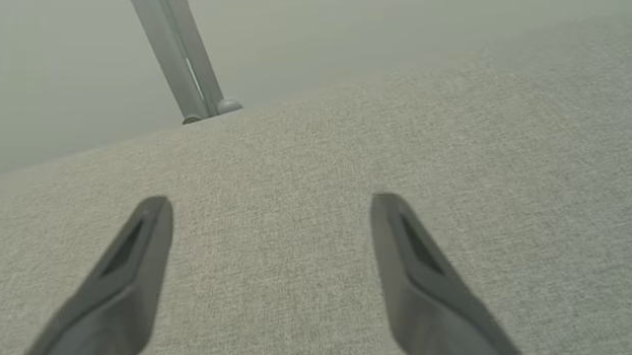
Input: How far are pixel (314, 157) and pixel (329, 227) from each other?
[A] 7 cm
[B] 4 cm
Output: A
Input: How far away from the viewer does pixel (314, 157) sit?
[A] 57 cm
[B] 34 cm
Output: B
Input: Pixel (272, 171) or pixel (304, 284), farther from camera?
[A] pixel (272, 171)
[B] pixel (304, 284)
Output: A
Input: What distance separates pixel (586, 184) from pixel (249, 333)?
[A] 150 cm
[B] 37 cm
[C] 75 cm
[D] 19 cm
Output: D
Input: If you measured straight from pixel (272, 171) to pixel (304, 284) with a ruler, what would you get?
[A] 7 cm
[B] 10 cm
[C] 16 cm
[D] 4 cm
Output: B
Input: Which sits further from the lens, pixel (273, 51) or pixel (329, 227)?
[A] pixel (273, 51)
[B] pixel (329, 227)
Output: A
Input: Which lies at a shorter distance from the camera: pixel (249, 333) or pixel (586, 184)?
[A] pixel (249, 333)
[B] pixel (586, 184)
Output: A
